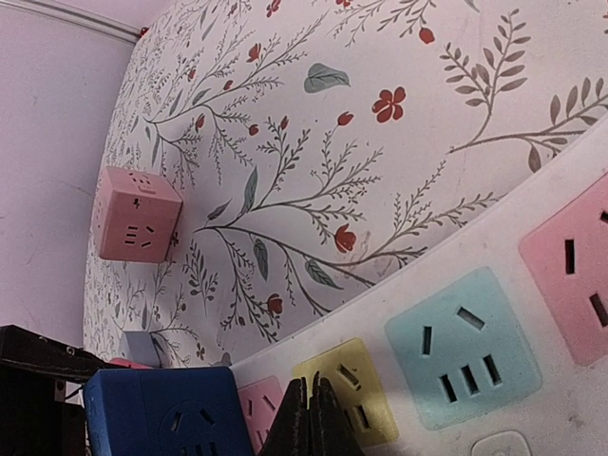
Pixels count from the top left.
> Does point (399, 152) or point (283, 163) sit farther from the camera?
point (283, 163)
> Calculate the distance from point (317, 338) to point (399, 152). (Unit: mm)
77
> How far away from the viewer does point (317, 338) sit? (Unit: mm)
102
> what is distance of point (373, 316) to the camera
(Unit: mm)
90
